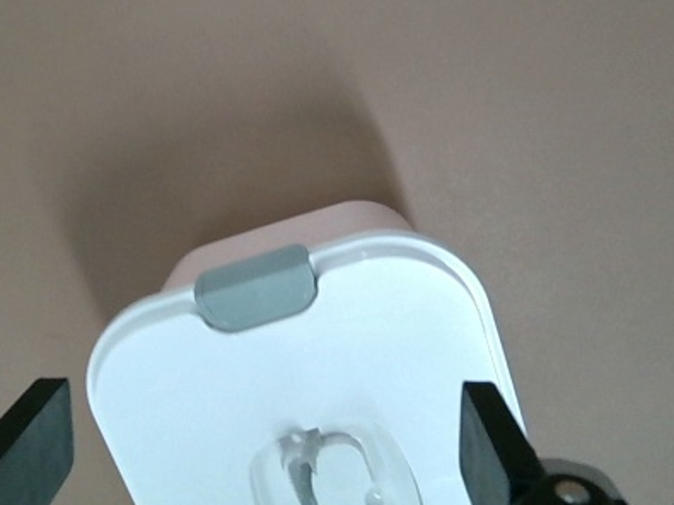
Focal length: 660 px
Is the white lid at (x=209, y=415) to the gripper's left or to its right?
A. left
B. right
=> A
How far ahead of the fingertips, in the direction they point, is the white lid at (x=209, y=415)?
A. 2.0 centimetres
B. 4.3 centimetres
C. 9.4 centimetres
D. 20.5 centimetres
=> D
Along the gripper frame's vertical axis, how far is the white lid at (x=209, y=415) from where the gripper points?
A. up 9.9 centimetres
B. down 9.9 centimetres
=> B
